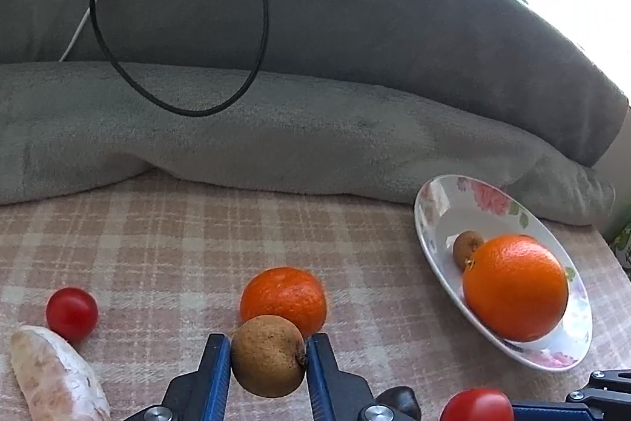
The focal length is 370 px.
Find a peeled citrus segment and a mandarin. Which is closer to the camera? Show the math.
Peeled citrus segment: pixel (58, 386), depth ≈ 12.3 cm
Mandarin: pixel (283, 301), depth ≈ 16.4 cm
Comparison: 12.3 < 16.4
Answer: peeled citrus segment
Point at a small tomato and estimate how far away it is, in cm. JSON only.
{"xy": [71, 313], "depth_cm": 14.9}
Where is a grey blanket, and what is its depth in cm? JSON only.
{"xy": [155, 137], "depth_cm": 20.6}
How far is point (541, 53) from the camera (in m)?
0.247
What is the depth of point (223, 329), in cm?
18.2
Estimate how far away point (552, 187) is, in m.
0.322
